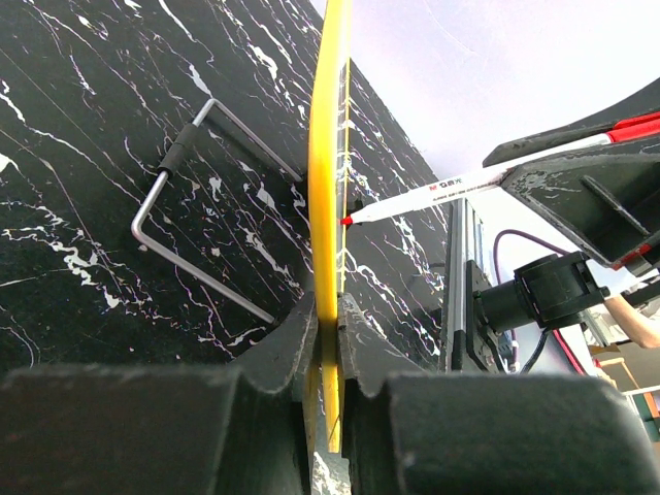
quick q: the marker at (x=443, y=190) farther from cam than the surface at (x=255, y=235)? No
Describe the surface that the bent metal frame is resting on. Black surface with white marble-like veins
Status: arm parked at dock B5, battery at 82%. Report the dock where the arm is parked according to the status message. B5
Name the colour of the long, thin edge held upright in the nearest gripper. Yellow
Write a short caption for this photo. Two robot grippers at work
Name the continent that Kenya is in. Kenya is in Africa.
